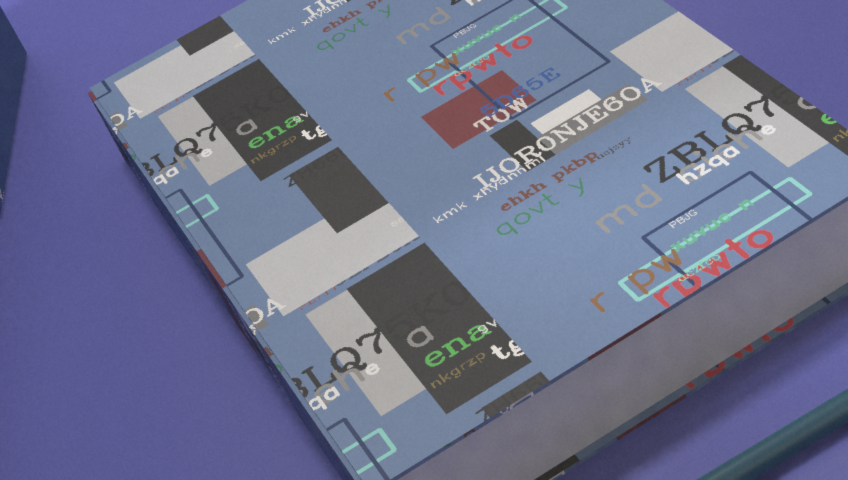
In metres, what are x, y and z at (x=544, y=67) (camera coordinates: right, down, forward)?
(0.027, -0.038, 0.383)

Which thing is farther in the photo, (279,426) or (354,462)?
(279,426)

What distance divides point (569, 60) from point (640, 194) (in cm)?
5.2

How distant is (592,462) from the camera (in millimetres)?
326

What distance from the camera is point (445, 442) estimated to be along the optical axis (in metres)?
0.309

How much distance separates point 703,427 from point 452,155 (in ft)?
0.276

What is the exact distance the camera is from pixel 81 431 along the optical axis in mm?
378

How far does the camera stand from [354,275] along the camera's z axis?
0.351 metres

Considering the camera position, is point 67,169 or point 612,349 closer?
point 612,349

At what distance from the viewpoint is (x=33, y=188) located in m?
0.454

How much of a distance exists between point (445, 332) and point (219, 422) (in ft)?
0.208

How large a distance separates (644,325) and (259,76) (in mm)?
139

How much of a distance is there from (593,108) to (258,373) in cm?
9.2

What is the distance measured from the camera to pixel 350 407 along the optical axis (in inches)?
12.71

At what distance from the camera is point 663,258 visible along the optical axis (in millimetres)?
326

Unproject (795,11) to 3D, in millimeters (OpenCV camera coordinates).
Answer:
(88, -54, 409)

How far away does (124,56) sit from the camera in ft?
1.605

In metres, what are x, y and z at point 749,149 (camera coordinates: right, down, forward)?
(0.064, -0.018, 0.342)

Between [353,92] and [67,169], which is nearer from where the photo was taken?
[353,92]

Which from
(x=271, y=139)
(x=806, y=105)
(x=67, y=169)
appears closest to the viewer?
(x=806, y=105)

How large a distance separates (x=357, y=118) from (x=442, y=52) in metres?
0.027

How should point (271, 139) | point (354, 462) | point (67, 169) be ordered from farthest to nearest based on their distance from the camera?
point (67, 169) > point (271, 139) > point (354, 462)

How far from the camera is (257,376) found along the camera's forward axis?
0.373m
